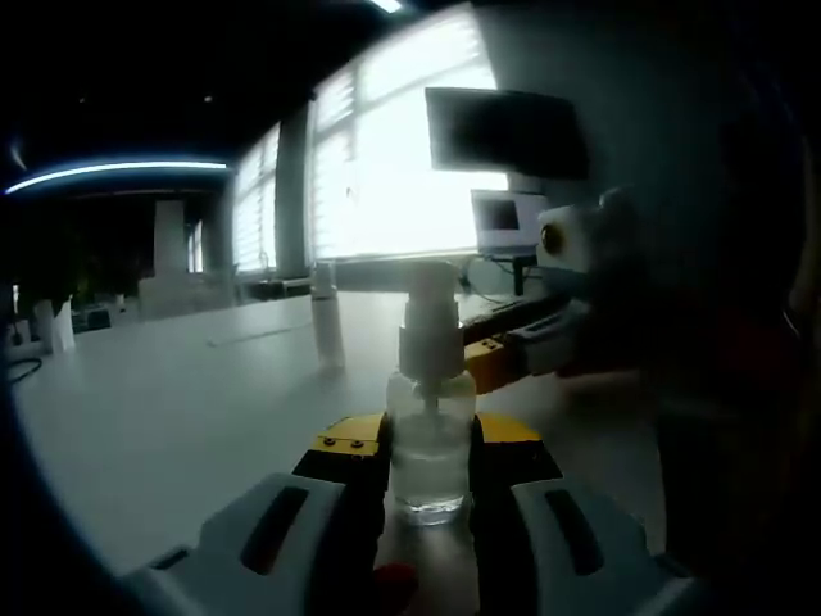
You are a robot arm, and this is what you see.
1. Can I get the width of the bottle near (431, 392)?
~3.2 cm
2. Depth reading at the bottle near (431, 392)?
~9.0 cm
